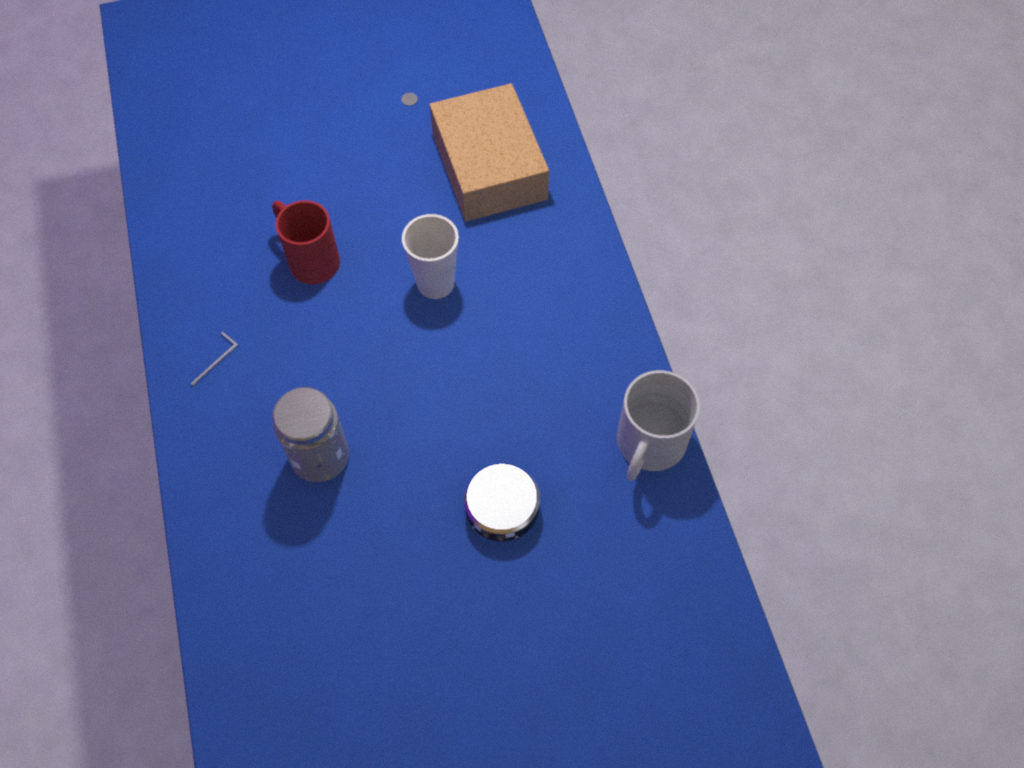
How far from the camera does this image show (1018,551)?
188.4 cm

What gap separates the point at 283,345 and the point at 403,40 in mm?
523

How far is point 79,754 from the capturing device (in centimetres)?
173.1

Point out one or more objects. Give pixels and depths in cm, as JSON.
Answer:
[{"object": "cup", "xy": [431, 244], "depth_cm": 131.8}, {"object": "can", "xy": [501, 502], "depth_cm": 117.9}]

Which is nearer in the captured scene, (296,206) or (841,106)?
(296,206)

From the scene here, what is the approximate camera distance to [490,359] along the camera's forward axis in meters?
1.30

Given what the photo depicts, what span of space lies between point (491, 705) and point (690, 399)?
399 mm

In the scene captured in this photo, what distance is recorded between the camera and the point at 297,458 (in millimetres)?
1164

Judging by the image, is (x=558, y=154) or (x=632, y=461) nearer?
(x=632, y=461)

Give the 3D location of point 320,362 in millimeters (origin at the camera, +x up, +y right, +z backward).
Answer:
(26, -235, -1300)

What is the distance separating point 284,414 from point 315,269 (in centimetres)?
25.7

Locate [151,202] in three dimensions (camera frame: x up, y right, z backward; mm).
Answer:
(242, -480, -1410)

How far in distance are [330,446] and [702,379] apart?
105.1 centimetres

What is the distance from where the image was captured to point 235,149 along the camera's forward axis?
145.1 cm

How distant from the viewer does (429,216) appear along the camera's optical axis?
127.5cm

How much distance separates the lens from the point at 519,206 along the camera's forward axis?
4.603 feet

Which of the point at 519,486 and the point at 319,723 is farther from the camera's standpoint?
the point at 519,486

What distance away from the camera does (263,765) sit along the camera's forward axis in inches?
42.77
